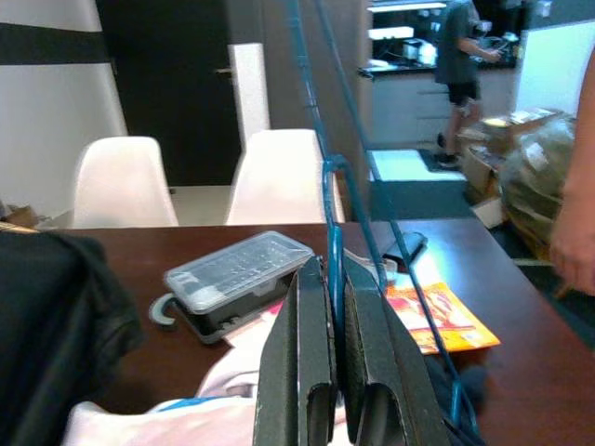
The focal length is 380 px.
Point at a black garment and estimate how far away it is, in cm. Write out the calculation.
Location: (69, 320)
Edges: (70, 236), (70, 409)
Size in the image = 409 - 236 = 173 px
True size ≈ 12.1 cm
Distance from the camera = focal length × true size / size in the image = 380 × 12.1 / 173 = 26.6 cm
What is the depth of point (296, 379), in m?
0.069
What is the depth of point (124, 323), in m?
0.266
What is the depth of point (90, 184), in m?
1.108
